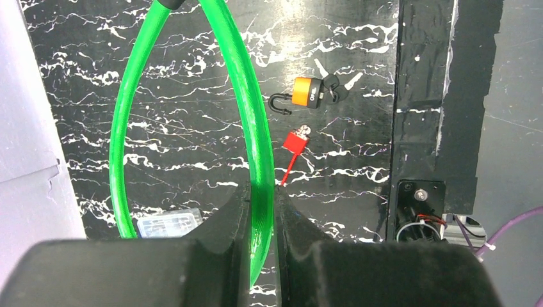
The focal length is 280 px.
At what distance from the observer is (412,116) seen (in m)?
0.42

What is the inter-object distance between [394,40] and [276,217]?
1.317 ft

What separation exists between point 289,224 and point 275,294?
0.03 metres

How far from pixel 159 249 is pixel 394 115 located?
18.04 inches

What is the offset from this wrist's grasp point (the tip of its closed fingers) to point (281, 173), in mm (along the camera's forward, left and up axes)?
(357, -30, -14)

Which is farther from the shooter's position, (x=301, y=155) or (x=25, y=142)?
(x=25, y=142)

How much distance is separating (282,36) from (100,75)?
1.231 feet

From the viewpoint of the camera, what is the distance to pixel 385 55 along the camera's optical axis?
16.02 inches

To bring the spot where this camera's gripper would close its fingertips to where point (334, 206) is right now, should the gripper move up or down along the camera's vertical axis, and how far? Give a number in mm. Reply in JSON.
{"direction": "down", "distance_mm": 73}

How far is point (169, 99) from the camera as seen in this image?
1.717 feet

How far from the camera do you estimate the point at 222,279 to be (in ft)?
0.17

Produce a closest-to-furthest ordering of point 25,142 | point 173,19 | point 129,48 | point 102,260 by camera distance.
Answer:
point 102,260 < point 173,19 < point 129,48 < point 25,142

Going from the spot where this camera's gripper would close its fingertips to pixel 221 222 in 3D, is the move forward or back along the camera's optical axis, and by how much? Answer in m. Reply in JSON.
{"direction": "back", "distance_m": 0.060}

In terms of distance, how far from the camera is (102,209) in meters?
0.66

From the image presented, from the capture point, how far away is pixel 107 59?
21.02 inches

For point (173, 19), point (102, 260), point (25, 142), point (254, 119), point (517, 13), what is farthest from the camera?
point (25, 142)

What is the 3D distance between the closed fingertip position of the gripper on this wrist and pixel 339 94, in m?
0.33

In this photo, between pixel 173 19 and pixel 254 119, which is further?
pixel 173 19

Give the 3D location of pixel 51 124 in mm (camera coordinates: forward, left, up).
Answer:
(620, 487, 72)

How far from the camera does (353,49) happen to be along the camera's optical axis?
0.42 m

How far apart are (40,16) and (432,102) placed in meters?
0.74

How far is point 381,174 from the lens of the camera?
45.9 cm

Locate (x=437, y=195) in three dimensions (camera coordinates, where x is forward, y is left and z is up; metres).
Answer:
(0.443, -0.277, -0.063)

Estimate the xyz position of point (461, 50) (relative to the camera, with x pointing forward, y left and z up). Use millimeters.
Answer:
(379, -271, 147)

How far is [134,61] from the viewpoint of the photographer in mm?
197

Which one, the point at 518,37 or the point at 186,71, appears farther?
the point at 186,71

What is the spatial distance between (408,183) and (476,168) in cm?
9.8
